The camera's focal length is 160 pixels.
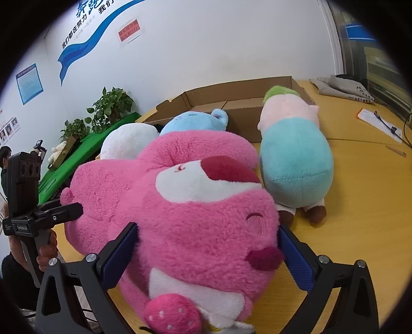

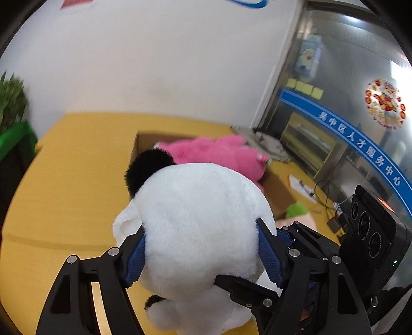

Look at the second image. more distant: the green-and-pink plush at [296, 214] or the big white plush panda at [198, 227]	The green-and-pink plush
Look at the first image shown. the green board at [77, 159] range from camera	0.835 m
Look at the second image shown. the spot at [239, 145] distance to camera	0.530 m
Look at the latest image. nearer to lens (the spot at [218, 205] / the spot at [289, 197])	The spot at [218, 205]
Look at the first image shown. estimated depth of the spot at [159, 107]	0.483 m
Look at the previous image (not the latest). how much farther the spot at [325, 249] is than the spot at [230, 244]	0.042 m
